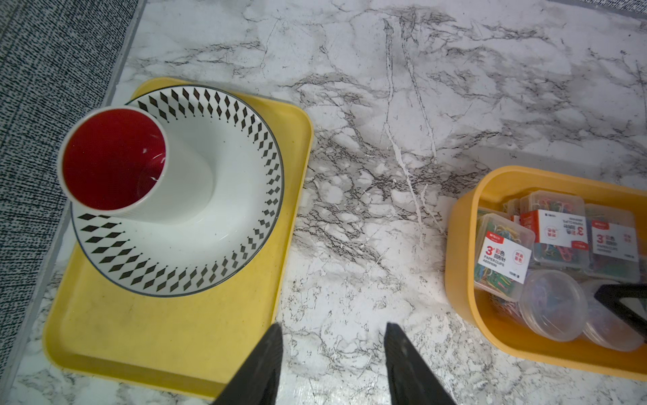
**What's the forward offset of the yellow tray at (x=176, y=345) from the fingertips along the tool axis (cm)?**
Roughly 8.5 cm

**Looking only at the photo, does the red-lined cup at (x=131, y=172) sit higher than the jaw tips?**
Yes

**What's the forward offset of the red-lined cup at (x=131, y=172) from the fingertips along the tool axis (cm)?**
Roughly 14.6 cm

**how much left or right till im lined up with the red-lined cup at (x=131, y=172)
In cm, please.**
19.2 cm to the left

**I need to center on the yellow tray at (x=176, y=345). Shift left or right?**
Left

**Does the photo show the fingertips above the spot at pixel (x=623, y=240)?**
No

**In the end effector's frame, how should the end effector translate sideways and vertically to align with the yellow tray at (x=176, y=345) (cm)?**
15.9 cm to the left, 13.5 cm down

